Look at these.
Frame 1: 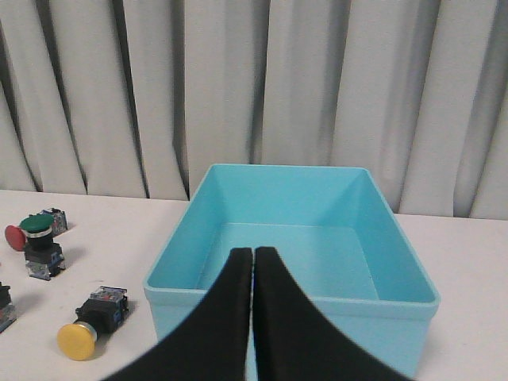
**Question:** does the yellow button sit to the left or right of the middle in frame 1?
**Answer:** left

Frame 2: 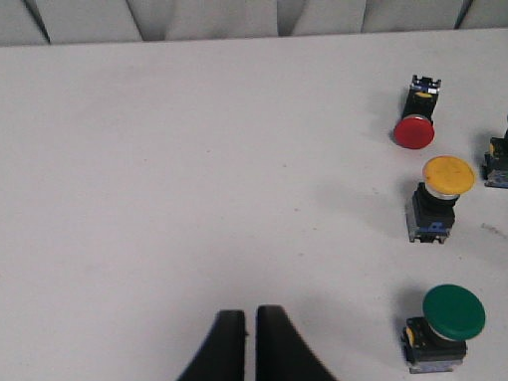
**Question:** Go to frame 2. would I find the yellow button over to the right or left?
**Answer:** right

